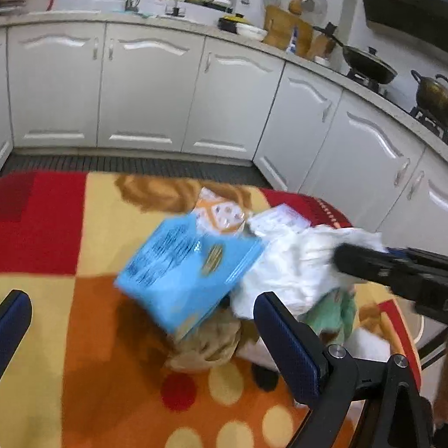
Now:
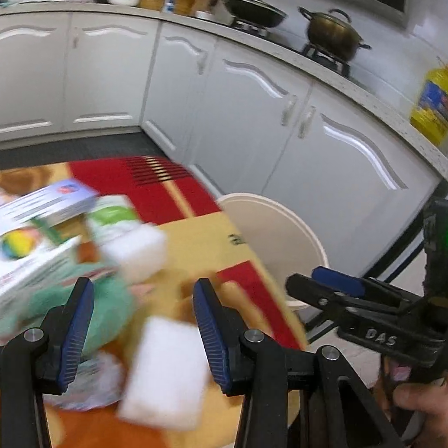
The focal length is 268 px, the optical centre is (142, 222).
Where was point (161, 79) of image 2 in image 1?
[281, 119]
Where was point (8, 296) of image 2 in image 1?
hidden
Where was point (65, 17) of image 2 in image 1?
[199, 40]
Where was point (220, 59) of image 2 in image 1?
[344, 111]
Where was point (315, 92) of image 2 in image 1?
[425, 158]
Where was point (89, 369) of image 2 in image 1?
hidden
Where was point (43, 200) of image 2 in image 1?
[282, 220]
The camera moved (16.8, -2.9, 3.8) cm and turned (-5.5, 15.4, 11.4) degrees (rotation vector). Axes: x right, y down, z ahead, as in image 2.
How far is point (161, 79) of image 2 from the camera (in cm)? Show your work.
In image 1: (281, 119)
Lens distortion: too large to triangulate
Depth by eye ~ 121.5 cm
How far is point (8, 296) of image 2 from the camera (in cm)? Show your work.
In image 1: hidden, so can't triangulate
Depth by eye ~ 16.0 cm
